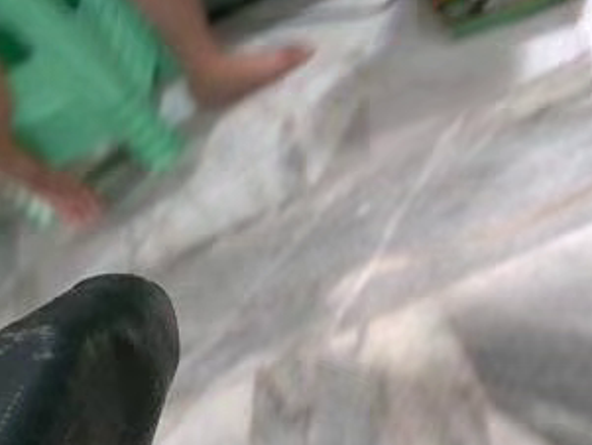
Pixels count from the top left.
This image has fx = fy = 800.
Taking depth into account, what's the distance between pixel 83,367 and pixel 541,412? Use centimetres. Answer: about 83.9 centimeters
Taking depth into account, what's the distance between pixel 431,237 and pixel 537,351? Use centimetres. Answer: about 25.1 centimeters
Taking depth into account, what's the distance between pixel 233,349 and pixel 290,292? Use centimetres. Answer: about 11.5 centimeters
Estimate how far from the lens pixel 537,351 is. Use centimetres. Answer: about 88.7 centimeters
Is pixel 431,237 more than 200 centimeters from where the picture was taken? Answer: no
How far away does pixel 404,276 sit from the point where this was shot? Use centimetres. Answer: about 106.4 centimeters
Is pixel 233,349 more distant from the camera than 300 centimeters? Answer: no
Estimate how far from the lens pixel 541,412 is. Use centimetres. Answer: about 83.9 centimeters
